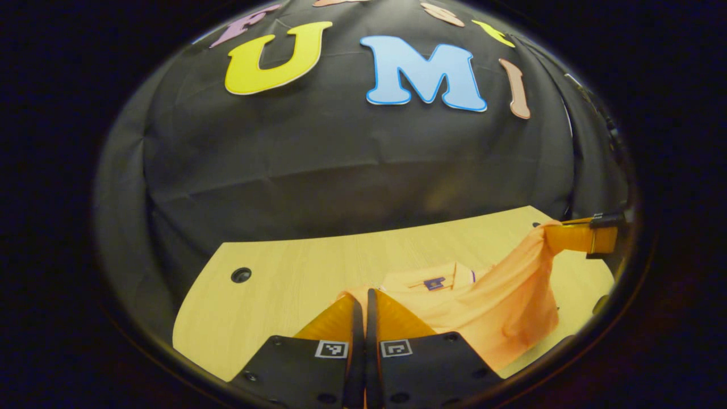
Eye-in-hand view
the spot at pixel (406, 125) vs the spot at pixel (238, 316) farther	The spot at pixel (406, 125).
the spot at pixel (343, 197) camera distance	19.1 inches.
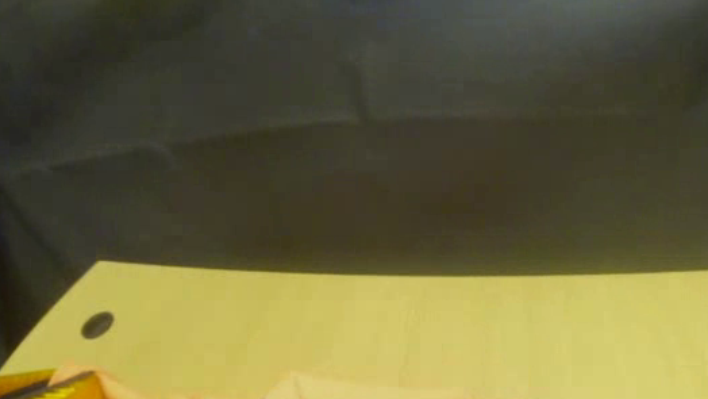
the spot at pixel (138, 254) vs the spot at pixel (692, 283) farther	The spot at pixel (138, 254).
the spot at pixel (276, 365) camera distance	14.6 inches.
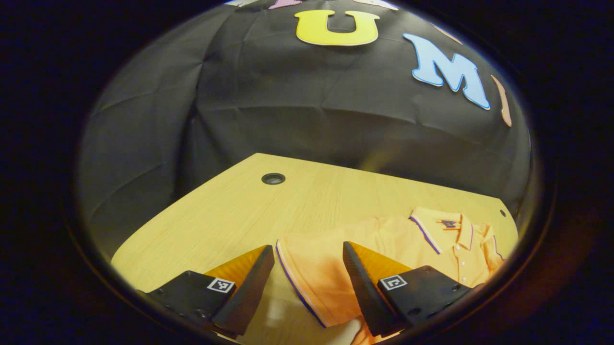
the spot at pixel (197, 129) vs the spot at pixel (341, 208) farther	The spot at pixel (197, 129).
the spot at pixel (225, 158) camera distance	23.8 inches.
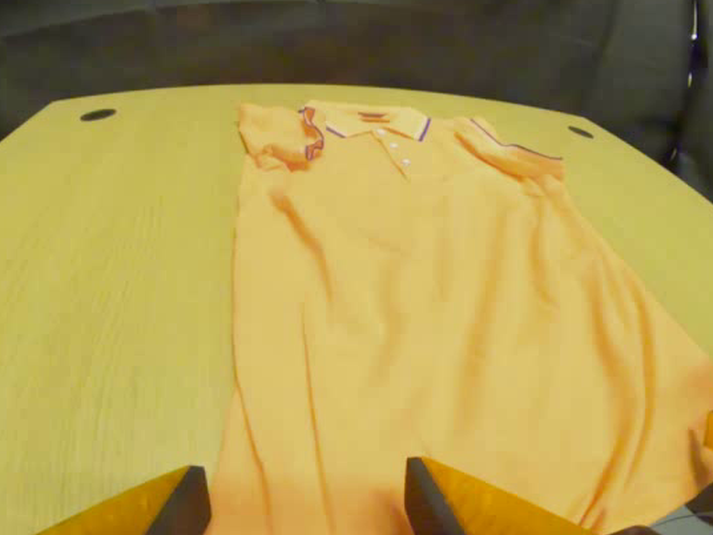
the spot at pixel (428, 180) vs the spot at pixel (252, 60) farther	The spot at pixel (252, 60).
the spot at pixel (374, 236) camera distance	13.2 inches.
